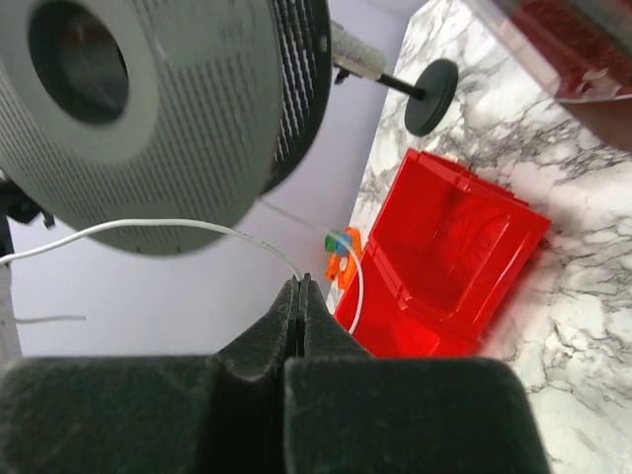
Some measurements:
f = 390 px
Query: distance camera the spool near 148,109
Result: ~0.166 meters
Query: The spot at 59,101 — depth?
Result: ~0.186 meters
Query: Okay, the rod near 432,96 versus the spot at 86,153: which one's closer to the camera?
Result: the spot at 86,153
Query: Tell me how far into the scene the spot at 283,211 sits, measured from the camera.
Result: ~0.787 meters
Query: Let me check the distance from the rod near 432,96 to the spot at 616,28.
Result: ~0.384 meters
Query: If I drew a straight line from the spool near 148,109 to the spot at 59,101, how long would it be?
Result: ~0.058 meters
